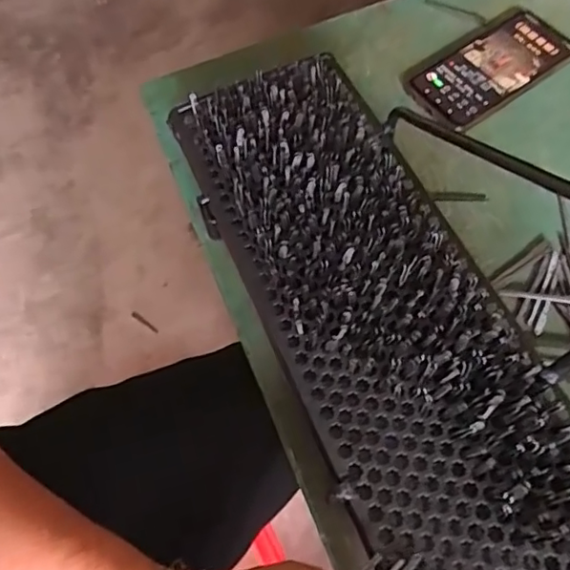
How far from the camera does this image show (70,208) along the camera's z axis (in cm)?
123.8

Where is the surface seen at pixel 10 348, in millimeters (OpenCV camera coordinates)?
(-534, 120, 1119)

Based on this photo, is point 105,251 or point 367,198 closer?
point 367,198

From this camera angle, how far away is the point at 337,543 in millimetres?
370

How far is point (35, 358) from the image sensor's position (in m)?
1.092

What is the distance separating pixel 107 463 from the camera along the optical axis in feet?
1.682

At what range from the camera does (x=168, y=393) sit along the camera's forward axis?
0.523 m

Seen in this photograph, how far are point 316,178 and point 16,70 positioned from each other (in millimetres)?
1353

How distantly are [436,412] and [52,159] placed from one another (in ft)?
3.944

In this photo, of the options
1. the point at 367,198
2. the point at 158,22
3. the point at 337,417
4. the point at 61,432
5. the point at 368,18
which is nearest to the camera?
the point at 337,417

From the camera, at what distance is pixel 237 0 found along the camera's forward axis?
1368mm

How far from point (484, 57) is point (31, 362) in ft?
3.128

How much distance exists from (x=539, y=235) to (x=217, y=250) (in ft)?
0.854

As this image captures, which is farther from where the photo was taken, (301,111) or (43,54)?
(43,54)

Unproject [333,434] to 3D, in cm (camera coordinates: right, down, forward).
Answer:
(2.8, 8.5, 33.0)

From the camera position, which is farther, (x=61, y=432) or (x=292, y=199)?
(x=61, y=432)

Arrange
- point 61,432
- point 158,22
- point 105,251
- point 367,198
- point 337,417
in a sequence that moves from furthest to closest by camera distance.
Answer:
point 158,22 > point 105,251 > point 61,432 > point 367,198 > point 337,417

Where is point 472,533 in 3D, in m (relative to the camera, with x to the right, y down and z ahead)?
(0.099, 0.131, 0.307)

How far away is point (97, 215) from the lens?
121.8 centimetres

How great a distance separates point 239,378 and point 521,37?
1.395ft

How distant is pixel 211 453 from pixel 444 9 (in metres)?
0.497

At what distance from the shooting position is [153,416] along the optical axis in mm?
522

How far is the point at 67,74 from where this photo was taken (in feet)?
4.701
